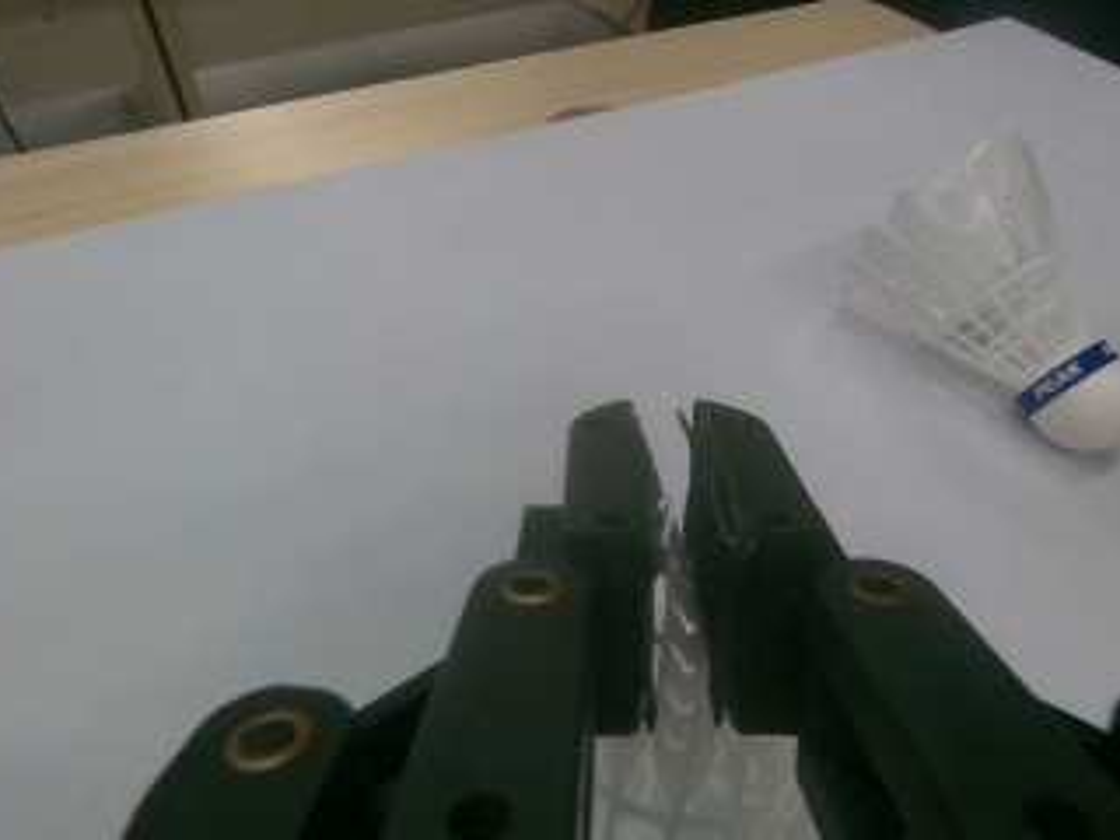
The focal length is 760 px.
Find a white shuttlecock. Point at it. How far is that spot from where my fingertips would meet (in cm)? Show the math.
Where the fingertips would meet: at (653, 471), depth ≈ 11.4 cm
White shuttlecock: at (957, 271), depth ≈ 19.4 cm
Ahead = object depth - fingertip depth = 19.4 - 11.4 = 8.0 cm
Right of the fingertips ≈ 8.5 cm
Down from the fingertips ≈ -4.6 cm
Straight-line distance = sqrt(ahead^2 + right^2 + down^2) = sqrt(8.0^2 + 8.5^2 + (-4.6)^2) = 12.5 cm
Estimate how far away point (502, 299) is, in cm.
23.0
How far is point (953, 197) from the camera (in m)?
0.192
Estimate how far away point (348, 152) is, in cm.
32.4
